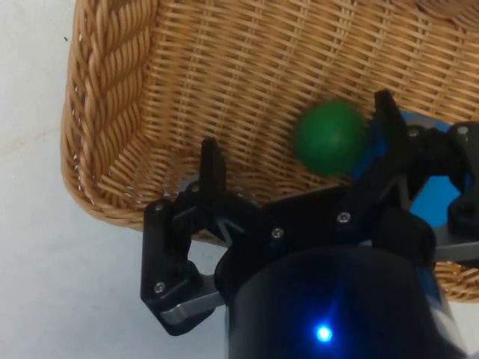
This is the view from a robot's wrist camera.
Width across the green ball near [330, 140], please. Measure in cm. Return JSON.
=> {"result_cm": 4.2}
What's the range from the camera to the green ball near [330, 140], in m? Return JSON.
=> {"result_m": 0.260}
